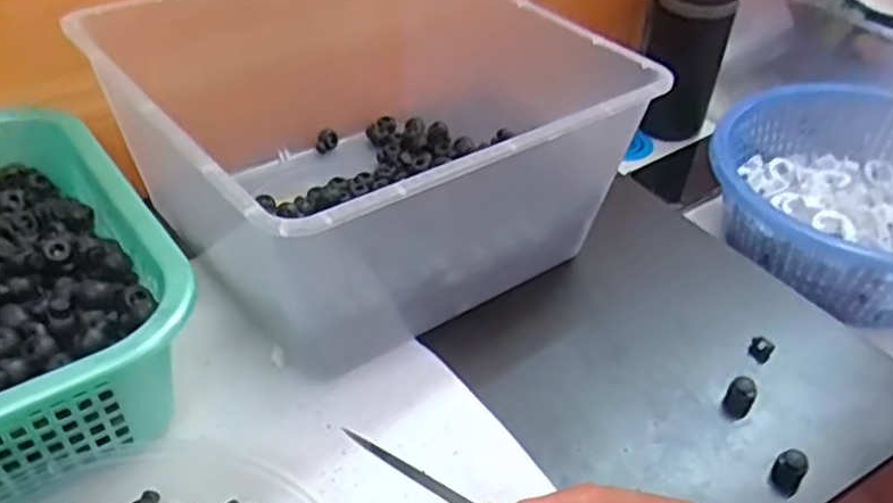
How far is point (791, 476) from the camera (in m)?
0.429
